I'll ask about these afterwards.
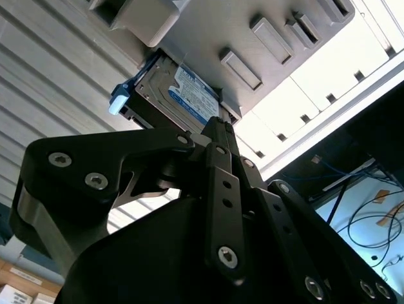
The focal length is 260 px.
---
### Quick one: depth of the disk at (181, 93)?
Close to 22.4cm.

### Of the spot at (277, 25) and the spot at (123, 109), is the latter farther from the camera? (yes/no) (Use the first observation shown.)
no

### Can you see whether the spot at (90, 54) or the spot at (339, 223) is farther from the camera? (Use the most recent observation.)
The farther one is the spot at (339, 223).

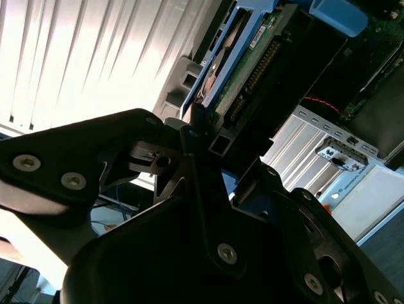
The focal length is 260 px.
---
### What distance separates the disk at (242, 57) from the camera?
13.5cm, roughly.

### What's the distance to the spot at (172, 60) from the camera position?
Approximately 47.6cm.

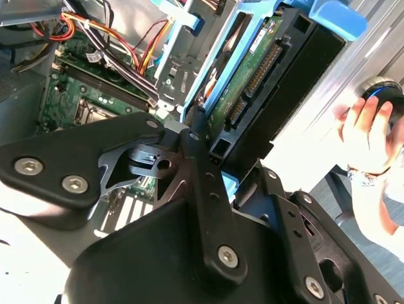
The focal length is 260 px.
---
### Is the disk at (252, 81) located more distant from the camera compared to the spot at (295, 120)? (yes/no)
no

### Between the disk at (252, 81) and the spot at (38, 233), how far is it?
Estimated: 9.2cm.

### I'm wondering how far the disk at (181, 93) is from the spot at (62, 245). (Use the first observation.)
17.4cm

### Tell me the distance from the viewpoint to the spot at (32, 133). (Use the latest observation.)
Maybe 43.3cm.

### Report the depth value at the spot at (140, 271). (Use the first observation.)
The spot at (140, 271) sits about 6.0cm away.

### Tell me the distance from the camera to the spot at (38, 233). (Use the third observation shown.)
Somewhere near 6.2cm.

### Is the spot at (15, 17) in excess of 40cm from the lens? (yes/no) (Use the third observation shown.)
no

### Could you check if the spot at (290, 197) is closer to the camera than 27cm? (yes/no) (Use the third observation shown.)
yes

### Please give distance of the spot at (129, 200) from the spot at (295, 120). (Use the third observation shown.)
About 33.7cm, straight-line.

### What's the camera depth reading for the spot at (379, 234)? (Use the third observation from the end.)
Roughly 144.1cm from the viewpoint.

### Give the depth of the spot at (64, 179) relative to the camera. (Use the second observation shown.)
I'd say 7.0cm.

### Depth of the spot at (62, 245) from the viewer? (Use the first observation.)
I'd estimate 6.9cm.

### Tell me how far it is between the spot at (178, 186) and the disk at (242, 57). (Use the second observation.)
I'd say 8.0cm.

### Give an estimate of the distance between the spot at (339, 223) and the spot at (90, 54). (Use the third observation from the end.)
Close to 151.5cm.

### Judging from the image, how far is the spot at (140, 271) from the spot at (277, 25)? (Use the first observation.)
roughly 29.1cm

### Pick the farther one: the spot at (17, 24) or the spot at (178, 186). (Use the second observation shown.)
I'd go with the spot at (17, 24).

